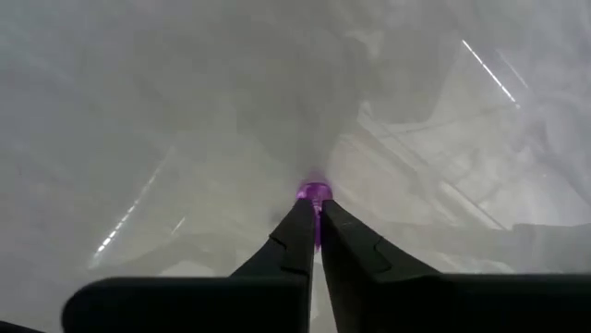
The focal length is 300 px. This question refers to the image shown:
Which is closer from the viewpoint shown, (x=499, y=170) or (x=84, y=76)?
(x=84, y=76)

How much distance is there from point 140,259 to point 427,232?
0.447 ft

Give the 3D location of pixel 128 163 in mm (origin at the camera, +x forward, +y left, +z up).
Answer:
(114, 63, 1)

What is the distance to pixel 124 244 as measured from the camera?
0.456 ft

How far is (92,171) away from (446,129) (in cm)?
13.5

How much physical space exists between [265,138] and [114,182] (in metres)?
0.064

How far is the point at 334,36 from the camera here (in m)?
0.091

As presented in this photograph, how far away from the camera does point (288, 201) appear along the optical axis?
4.97 inches

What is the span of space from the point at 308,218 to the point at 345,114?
1.56 inches

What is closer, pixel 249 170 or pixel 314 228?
pixel 314 228

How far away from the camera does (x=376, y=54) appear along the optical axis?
94 mm

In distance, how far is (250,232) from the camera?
0.446 feet

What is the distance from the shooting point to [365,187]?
12.3 cm

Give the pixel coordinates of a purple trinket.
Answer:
(314, 192)

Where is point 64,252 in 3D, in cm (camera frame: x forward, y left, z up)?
(14.1, 10.9, -4.1)

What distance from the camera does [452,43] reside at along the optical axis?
9.3cm

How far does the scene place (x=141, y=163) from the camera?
0.115 metres
